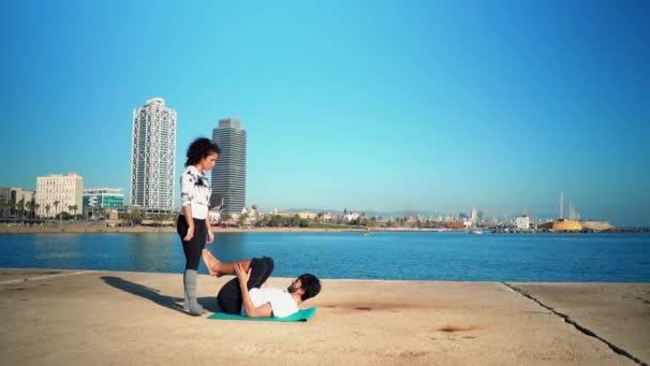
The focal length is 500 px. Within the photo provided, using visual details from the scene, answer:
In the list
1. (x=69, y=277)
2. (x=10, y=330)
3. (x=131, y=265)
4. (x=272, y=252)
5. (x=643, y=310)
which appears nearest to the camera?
(x=10, y=330)

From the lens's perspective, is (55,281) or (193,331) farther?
(55,281)

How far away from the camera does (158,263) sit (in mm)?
51051

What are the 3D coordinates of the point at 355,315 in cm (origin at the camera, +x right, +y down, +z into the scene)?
(43, 188, 707)

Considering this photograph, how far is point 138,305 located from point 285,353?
3838 mm

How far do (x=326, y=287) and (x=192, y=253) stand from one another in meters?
4.12

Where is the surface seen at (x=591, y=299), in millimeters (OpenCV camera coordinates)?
(4505, 1978, 8403)

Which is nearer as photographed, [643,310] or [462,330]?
[462,330]

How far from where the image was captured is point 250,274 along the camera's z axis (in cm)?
661

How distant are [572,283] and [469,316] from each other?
5.00 meters

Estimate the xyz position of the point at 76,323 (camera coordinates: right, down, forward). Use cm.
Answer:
(-306, 173, 612)

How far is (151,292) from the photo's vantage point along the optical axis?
9341 mm

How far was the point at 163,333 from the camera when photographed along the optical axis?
18.5 ft

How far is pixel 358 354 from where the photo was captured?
189 inches

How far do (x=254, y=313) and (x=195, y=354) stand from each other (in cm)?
179

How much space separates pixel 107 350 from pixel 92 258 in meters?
60.0

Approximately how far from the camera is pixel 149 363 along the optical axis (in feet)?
14.3

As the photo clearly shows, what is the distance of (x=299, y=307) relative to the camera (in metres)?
7.78

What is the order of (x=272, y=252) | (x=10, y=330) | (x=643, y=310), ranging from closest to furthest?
(x=10, y=330), (x=643, y=310), (x=272, y=252)

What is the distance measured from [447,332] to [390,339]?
2.64ft

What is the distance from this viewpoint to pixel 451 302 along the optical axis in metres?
8.31

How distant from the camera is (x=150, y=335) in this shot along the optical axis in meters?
5.51

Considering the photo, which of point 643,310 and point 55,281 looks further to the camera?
point 55,281
